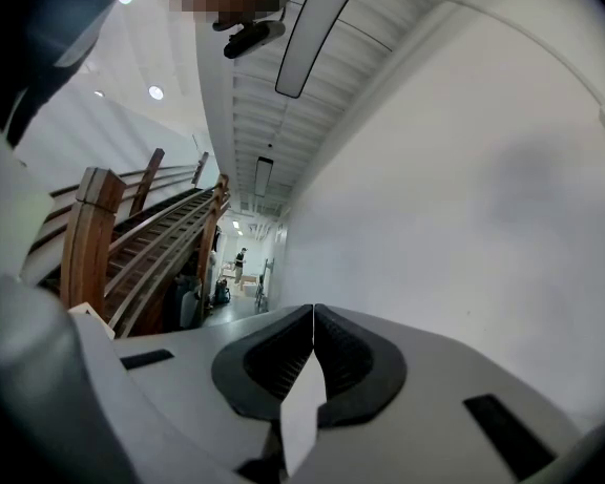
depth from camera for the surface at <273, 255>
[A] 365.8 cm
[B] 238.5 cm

[A] 365.8 cm

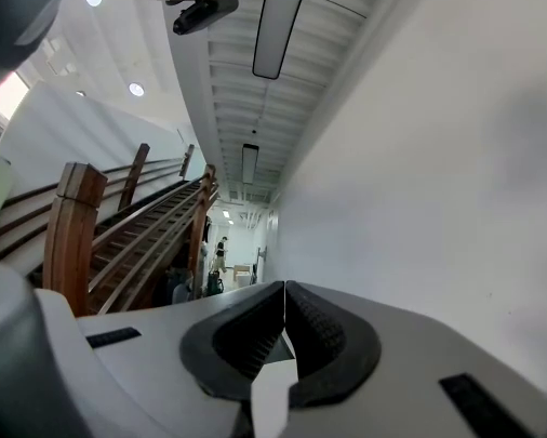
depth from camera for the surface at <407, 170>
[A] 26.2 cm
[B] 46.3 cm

[B] 46.3 cm

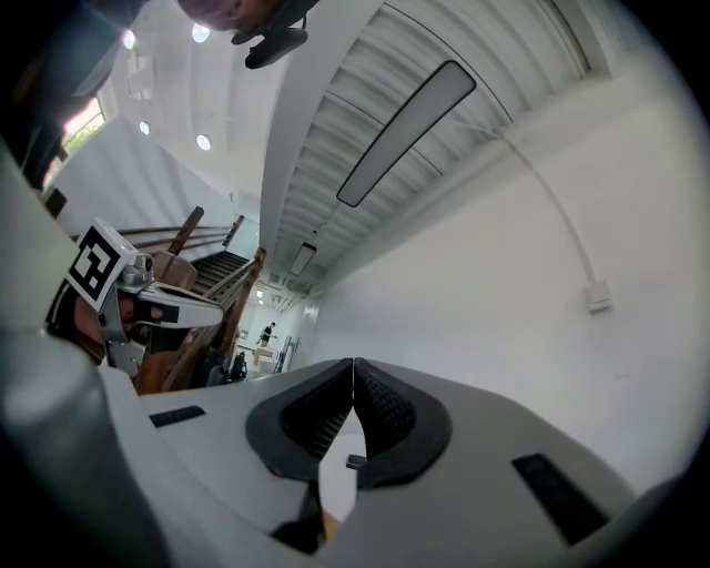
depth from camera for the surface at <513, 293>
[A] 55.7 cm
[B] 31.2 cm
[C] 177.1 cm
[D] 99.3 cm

[A] 55.7 cm

